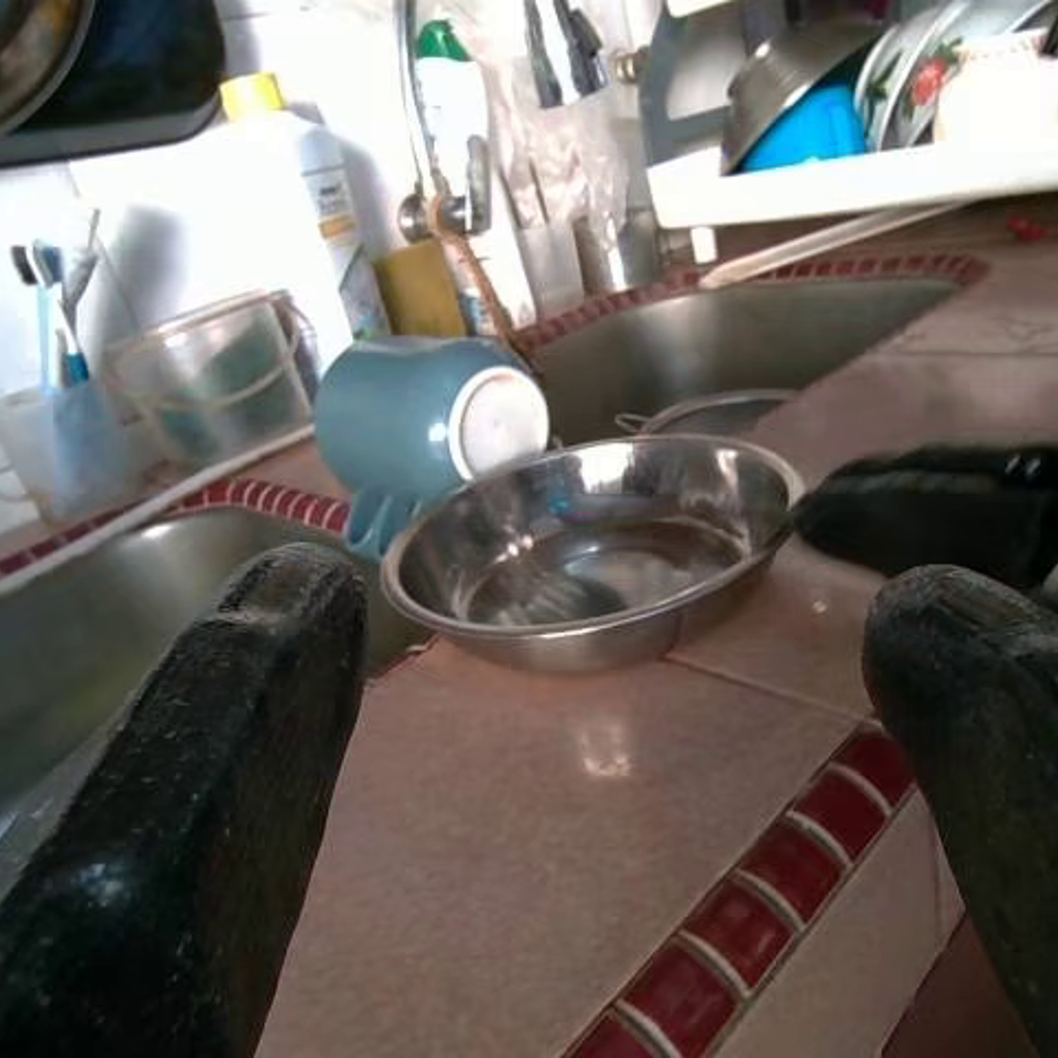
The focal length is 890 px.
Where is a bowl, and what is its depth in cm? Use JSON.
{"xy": [583, 560], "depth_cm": 34.3}
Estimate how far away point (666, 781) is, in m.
0.222
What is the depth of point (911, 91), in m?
0.738
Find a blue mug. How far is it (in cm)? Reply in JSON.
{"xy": [422, 417], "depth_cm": 38.4}
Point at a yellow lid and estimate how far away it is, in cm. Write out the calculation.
Location: (254, 93)
Edges: (224, 102), (279, 87)
Apparent span = √((279 − 224)² + (102 − 87)²) = 57 px
Real span ≈ 3.8 cm
Depth = focal length × real span / apparent span = 890 × 3.8 / 57 = 59.3 cm
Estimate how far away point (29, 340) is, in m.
0.577
